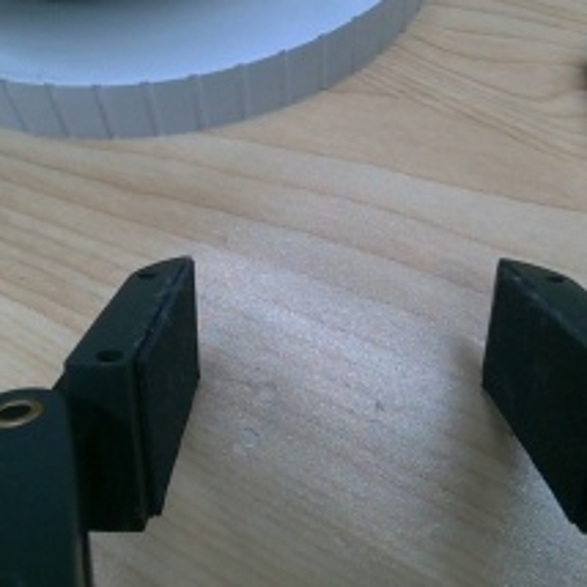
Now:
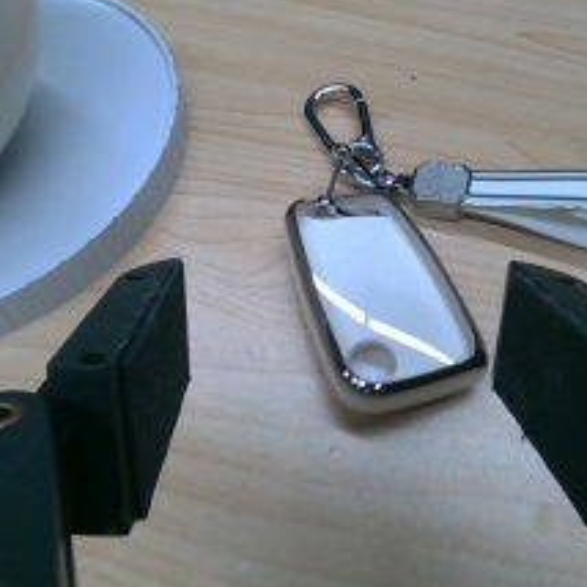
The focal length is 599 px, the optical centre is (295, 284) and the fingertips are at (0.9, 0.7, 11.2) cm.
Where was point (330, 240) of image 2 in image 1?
out of view
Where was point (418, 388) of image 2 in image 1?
out of view
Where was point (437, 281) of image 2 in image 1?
out of view
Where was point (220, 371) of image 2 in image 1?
[513, 201]
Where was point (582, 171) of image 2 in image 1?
out of view
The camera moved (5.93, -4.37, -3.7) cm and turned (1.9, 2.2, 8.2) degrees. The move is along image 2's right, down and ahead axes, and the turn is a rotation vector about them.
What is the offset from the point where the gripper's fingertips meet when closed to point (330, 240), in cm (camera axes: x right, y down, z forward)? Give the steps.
In image 1: out of view, so can't triangulate
Depth ~ 17.0 cm
Right of the camera = (x - centre x) * depth / focal length = (330 - 295) * 17.0 / 599 = 1.0 cm
Down from the camera = (y - centre y) * depth / focal length = (240 - 284) * 17.0 / 599 = -1.2 cm
From the fingertips = (right, down, depth) - fingertips = (1.0, -1.2, 17.0) - (0.9, 0.7, 11.2) = (0.1, -1.9, 5.8) cm
Is that point where the fingertips would close? no
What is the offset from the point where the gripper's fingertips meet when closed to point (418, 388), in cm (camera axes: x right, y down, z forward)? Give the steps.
In image 1: out of view, so can't triangulate
Depth ~ 14.7 cm
Right of the camera = (x - centre x) * depth / focal length = (418 - 295) * 14.7 / 599 = 3.0 cm
Down from the camera = (y - centre y) * depth / focal length = (388 - 284) * 14.7 / 599 = 2.6 cm
From the fingertips = (right, down, depth) - fingertips = (3.0, 2.6, 14.7) - (0.9, 0.7, 11.2) = (2.1, 1.9, 3.5) cm
Is that point where the fingertips would close? no
